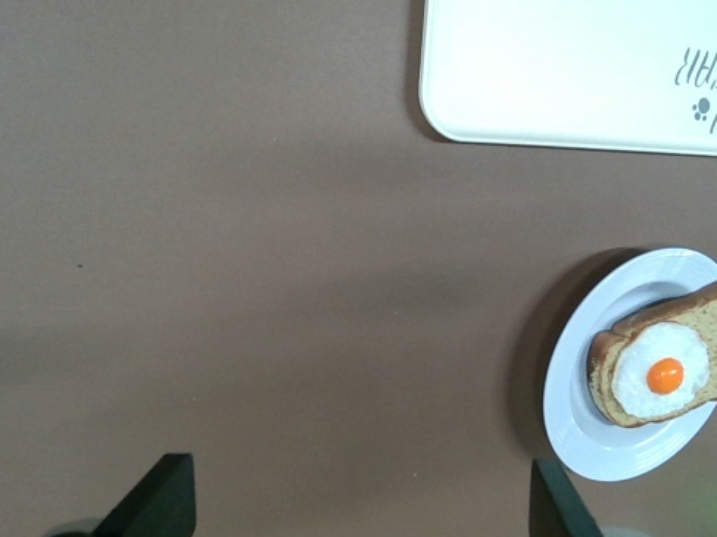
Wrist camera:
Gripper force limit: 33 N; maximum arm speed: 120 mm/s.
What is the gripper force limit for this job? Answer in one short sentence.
The gripper force limit is 33 N.
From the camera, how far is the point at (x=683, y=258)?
Somewhere near 45.7 centimeters.
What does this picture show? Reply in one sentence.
A brown surface holds a white round plate with a fried egg on bread at the right and a white tray with a paw print and writing at the top right, with dark gripper fingers at the bottom edge.
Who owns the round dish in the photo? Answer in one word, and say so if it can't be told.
Unknown
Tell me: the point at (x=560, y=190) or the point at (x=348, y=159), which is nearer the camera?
The point at (x=348, y=159), by the look of it.
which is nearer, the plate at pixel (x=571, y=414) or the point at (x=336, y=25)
The point at (x=336, y=25) is closer.
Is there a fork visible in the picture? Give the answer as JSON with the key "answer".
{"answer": "no"}
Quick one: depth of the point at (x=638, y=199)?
That's 47.1 centimeters.
